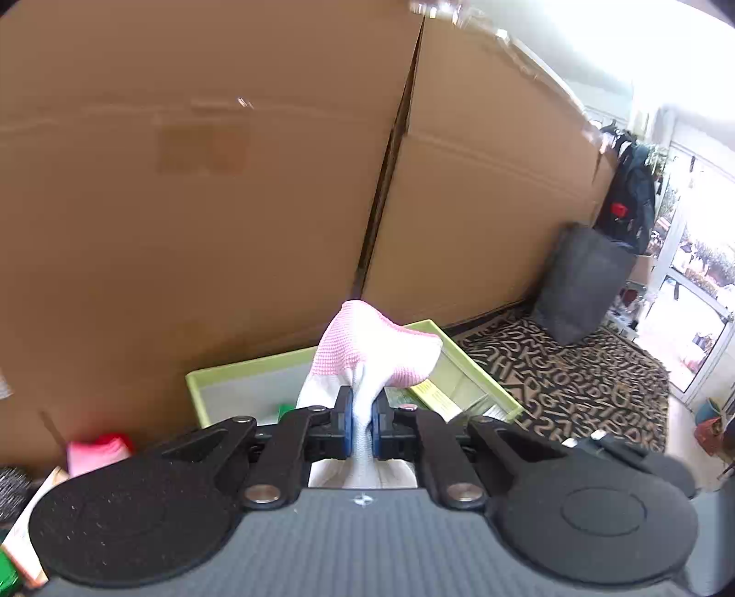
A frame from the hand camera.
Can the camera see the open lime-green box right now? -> Yep.
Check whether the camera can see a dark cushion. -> Yep.
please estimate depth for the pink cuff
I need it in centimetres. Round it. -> 16
